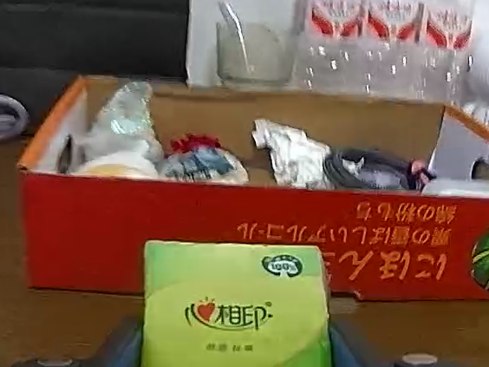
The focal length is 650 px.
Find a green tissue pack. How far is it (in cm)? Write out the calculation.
Position in the image: (235, 334)
Edges: (143, 342), (329, 345)
Size in pixels = sqrt((329 - 143)^2 + (345 - 342)^2) = 186 px
Real size ≈ 3.9 cm
Distance = focal length * real size / size in pixels = 650 * 3.9 / 186 = 13.6 cm
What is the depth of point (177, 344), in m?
0.133
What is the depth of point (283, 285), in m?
0.141
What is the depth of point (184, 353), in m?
0.132
